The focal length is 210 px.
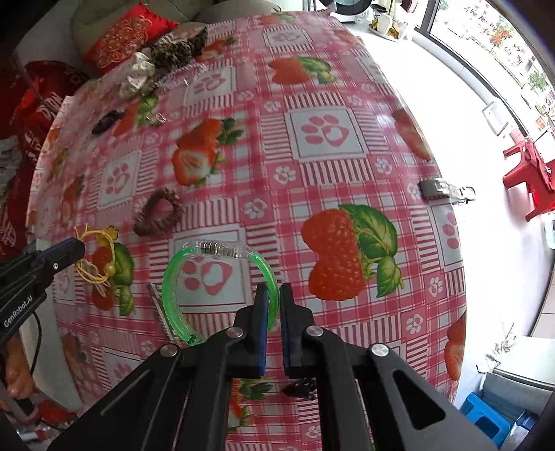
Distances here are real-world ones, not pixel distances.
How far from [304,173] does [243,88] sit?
0.492ft

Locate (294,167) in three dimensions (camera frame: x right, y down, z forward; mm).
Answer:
(21, -64, 189)

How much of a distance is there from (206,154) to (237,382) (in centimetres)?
22.0

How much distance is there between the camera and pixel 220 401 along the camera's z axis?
0.142ft

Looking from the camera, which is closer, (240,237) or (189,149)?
(240,237)

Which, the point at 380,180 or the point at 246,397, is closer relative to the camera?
the point at 246,397

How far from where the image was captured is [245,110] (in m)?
0.21

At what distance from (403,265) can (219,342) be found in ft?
0.54

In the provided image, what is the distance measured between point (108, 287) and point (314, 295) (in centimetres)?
22.1

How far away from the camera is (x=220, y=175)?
19.5cm

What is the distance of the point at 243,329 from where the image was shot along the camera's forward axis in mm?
75

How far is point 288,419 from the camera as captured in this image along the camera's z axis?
0.462ft

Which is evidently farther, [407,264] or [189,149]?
[189,149]

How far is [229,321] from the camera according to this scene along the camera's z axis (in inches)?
6.51

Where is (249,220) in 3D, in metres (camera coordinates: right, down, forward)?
(-0.019, -0.014, 0.182)

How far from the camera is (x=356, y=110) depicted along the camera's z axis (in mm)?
198

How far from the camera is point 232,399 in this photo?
0.15 m

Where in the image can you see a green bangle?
(173,298)
